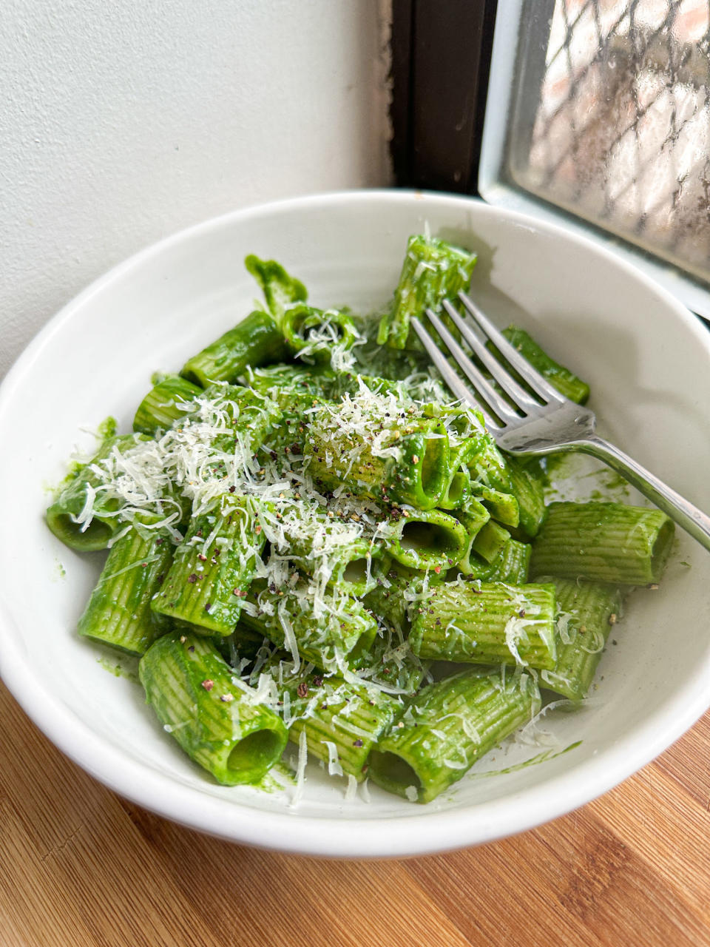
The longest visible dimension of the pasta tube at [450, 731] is 4.1 cm.
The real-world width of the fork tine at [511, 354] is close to 0.4 cm.
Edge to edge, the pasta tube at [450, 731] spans 2.0 cm.
